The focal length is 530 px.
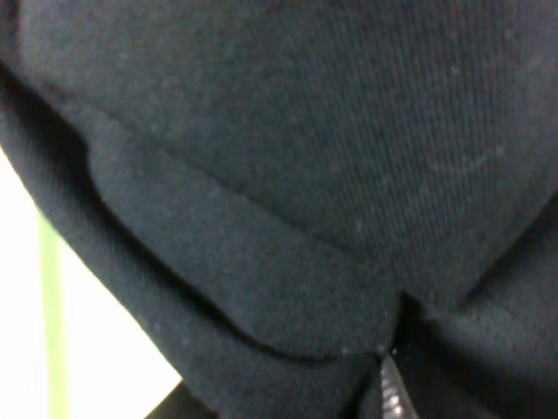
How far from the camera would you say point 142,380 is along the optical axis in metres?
0.212

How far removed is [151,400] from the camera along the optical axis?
21.1 centimetres

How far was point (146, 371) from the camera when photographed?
0.212 m

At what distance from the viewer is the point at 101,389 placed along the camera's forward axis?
0.711 feet

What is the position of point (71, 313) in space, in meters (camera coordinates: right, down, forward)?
(-0.085, 0.044, 0.220)

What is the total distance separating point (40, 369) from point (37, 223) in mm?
61

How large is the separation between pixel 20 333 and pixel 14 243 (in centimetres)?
3.8

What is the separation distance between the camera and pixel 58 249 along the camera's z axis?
222 mm

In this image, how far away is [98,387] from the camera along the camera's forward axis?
217mm

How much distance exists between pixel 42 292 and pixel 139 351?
0.163 feet

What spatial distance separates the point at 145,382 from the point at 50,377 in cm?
4.3

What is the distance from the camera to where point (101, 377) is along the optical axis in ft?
0.712

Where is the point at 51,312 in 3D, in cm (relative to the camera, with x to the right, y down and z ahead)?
(-9.4, 4.4, 22.2)

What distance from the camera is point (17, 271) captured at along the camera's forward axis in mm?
229

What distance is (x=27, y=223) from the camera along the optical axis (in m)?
0.228

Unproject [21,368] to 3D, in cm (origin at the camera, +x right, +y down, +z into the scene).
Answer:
(-10.9, 6.9, 22.7)
